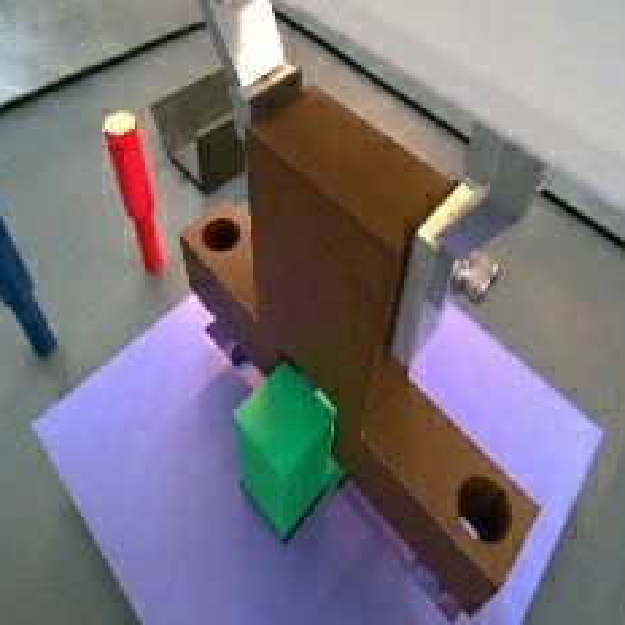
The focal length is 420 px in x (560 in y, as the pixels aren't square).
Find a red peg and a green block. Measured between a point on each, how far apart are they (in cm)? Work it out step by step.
Red peg: at (133, 184), depth ≈ 30.1 cm
Green block: at (286, 445), depth ≈ 16.9 cm
Offset across the image ≈ 16.6 cm
Depth offset = 30.1 - 16.9 = 13.2 cm
Straight-line distance = √(offset across the image² + depth offset²) = √(16.6² + 13.2²) = 21.2 cm
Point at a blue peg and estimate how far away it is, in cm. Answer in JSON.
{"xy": [12, 270], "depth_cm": 26.1}
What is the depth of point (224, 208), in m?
0.231
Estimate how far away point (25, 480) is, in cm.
26.6
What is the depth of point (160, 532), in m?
0.203
